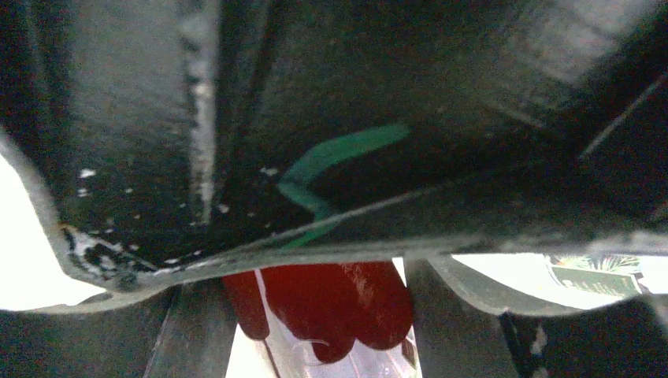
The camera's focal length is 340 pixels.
What's the distance from my viewpoint to the spot at pixel <556, 277> (centimetres)? Just the number.
33.3
The spot at pixel <380, 292> — depth (centimetres)? Just the number.
11.0
quick check: the spot at pixel <38, 164> or the spot at pixel <266, 316> closer to cam?
spot at pixel <38, 164>
Depth estimate for the spot at pixel <454, 346>, please. Report lengths in centimetres. Just the number.
8.0
So how far away from us is the spot at pixel <169, 307> in this picture (centimetres)? Just the number.
7.6
Tell me the distance between the spot at pixel <556, 277> and the spot at pixel <380, 292>. Report lengths in centimetres. Just the number.
30.5
